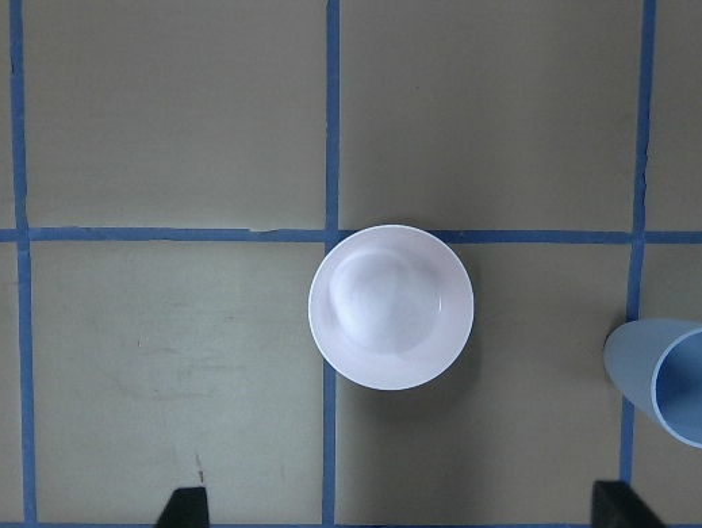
If I'm looking through this camera, how far away is the point at <106, 198> (centimeters)?
=> 48.5
If I'm looking through this camera, how far away is the point at <517, 253> (centimeters)?
=> 49.3
For this image, is the point at <253, 484> less than 27 cm away from the camera? Yes or no?
=> No
Estimate the distance from the camera to the point at <89, 65>. Measure in centimeters.
=> 47.9
Could you estimate how far the point at <282, 125> is from the camera (centimeters)?
=> 48.4
Camera distance of the point at <344, 81> (centimeters)?
=> 48.2
Find the distance between the point at <2, 99> and the camera. Measure in centimeters.
=> 47.9
Distance, the point at <253, 484> to the point at <282, 125> (centimeters)?
=> 28.5
